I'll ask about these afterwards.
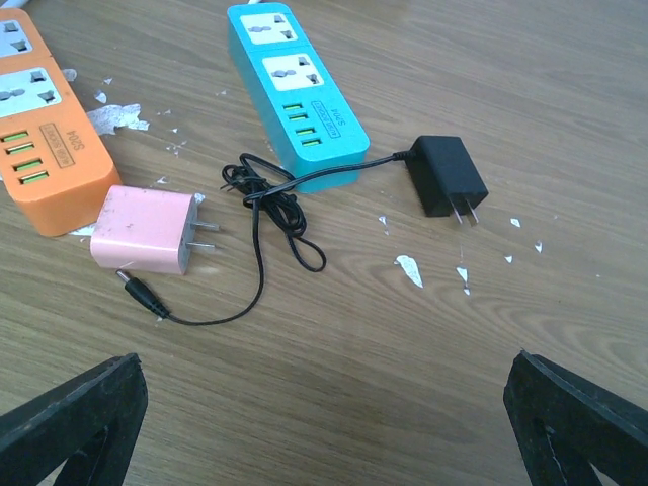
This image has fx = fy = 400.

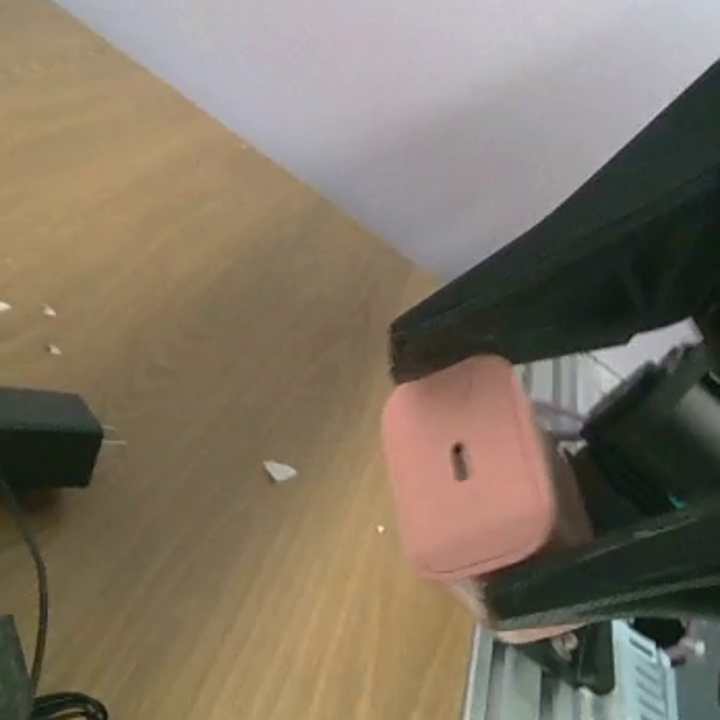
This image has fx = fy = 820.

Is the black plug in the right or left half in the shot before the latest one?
Right

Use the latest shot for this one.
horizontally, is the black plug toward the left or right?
Left

